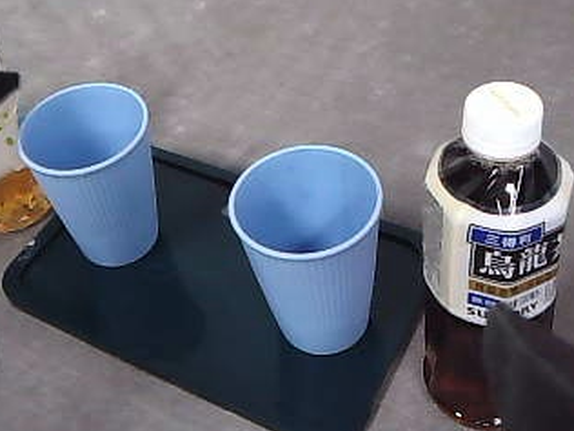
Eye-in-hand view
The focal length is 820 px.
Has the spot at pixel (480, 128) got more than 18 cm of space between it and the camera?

yep

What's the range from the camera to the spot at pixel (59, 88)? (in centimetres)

69.9 cm

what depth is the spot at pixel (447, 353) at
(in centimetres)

43.1 cm

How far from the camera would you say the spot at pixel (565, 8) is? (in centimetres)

69.8 cm

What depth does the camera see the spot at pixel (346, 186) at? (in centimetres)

47.0 cm

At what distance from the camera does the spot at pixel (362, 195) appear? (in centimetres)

45.9 cm

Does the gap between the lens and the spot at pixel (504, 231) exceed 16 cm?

yep

